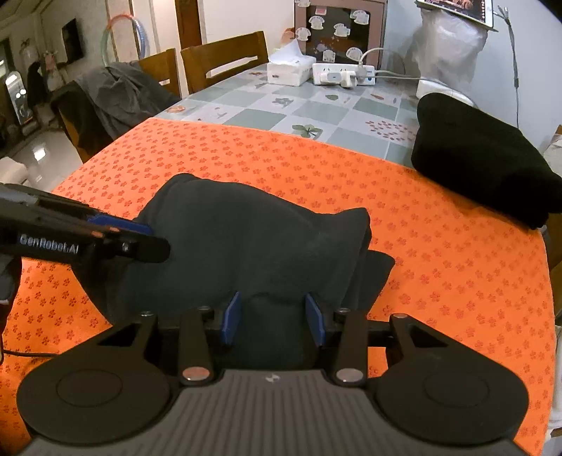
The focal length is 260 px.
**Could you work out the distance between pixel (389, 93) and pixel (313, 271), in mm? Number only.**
657

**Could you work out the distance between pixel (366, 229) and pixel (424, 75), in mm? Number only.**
594

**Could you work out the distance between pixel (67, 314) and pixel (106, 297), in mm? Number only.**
98

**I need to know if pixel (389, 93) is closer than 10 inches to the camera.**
nope

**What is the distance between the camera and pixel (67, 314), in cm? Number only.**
20.1

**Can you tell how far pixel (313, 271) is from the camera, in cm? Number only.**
15.4

